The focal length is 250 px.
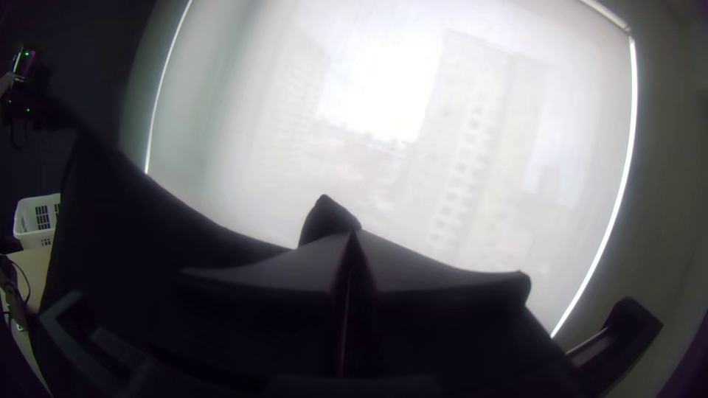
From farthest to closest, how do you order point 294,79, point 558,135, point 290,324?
point 294,79 → point 558,135 → point 290,324

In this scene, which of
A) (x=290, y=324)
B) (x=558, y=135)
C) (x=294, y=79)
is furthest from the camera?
(x=294, y=79)

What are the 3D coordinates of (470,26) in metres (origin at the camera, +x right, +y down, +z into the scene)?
(0.313, -0.386, 0.553)

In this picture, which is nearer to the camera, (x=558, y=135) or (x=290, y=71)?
(x=558, y=135)

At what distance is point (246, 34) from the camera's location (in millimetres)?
749

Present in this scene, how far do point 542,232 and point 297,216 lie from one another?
0.710 meters

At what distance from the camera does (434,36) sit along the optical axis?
58.5 cm

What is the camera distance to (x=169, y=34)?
878mm

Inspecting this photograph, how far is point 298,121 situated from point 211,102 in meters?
0.396

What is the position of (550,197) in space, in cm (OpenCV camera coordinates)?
(52.4, 7.7, 52.7)

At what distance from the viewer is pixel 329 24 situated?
66.3 centimetres

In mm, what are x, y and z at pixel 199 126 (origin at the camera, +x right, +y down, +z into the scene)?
(-594, -164, 831)

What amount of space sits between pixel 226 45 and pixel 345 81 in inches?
20.36

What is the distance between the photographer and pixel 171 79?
2.901 ft

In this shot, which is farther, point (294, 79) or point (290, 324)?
point (294, 79)

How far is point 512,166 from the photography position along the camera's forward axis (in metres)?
0.557

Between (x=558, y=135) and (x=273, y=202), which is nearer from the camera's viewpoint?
(x=558, y=135)

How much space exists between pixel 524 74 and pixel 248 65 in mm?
842

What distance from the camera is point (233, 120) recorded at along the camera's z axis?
0.780 meters

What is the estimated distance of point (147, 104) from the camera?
0.961m

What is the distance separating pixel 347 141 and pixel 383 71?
0.211 meters

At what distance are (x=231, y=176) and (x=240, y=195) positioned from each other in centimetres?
7.4

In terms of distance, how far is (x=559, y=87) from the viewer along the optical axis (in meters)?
0.493
